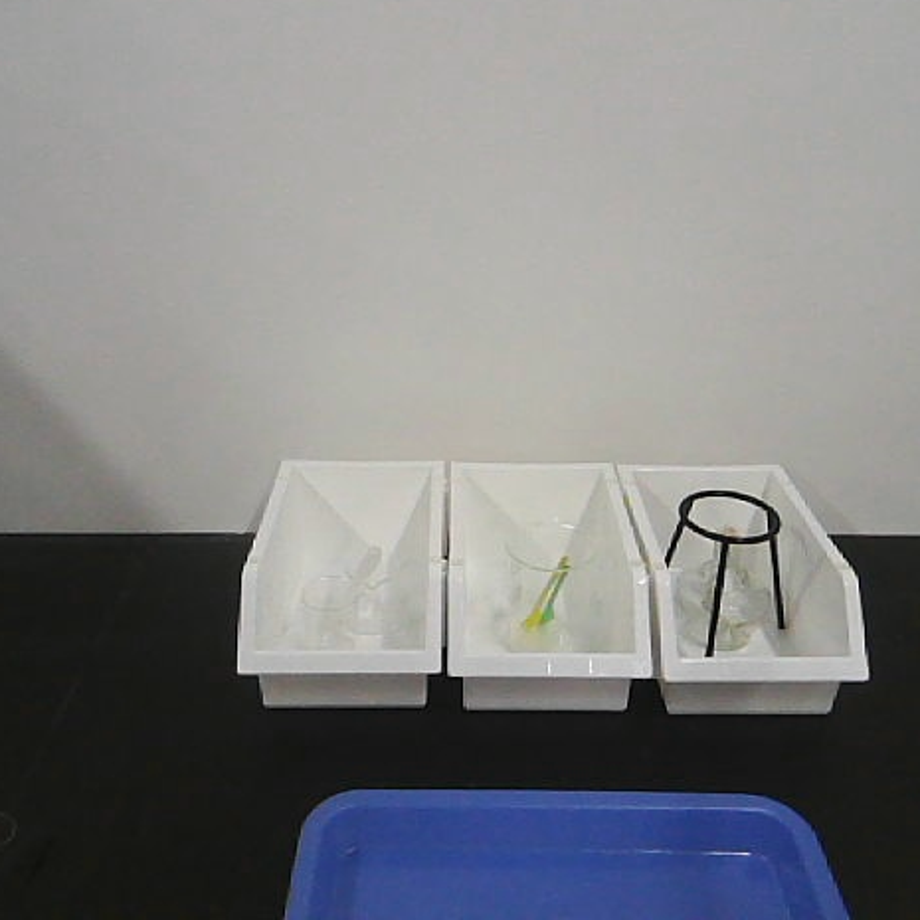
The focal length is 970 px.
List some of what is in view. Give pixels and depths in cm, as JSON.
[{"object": "glassware in left bin", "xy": [363, 614], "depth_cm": 87.6}, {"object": "glass alcohol burner", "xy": [697, 554], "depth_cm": 93.9}, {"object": "green plastic spatula", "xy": [549, 616], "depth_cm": 84.3}, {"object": "glass beaker in middle bin", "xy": [545, 606], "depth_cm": 83.7}, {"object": "black metal tripod stand", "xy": [685, 503], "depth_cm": 90.9}]
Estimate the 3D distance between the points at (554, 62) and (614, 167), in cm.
10.3
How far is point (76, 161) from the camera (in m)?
0.867
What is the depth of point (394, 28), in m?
0.820
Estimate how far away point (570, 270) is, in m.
0.903
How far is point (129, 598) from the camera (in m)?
0.916
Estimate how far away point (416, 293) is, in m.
0.915
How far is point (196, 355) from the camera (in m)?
0.936
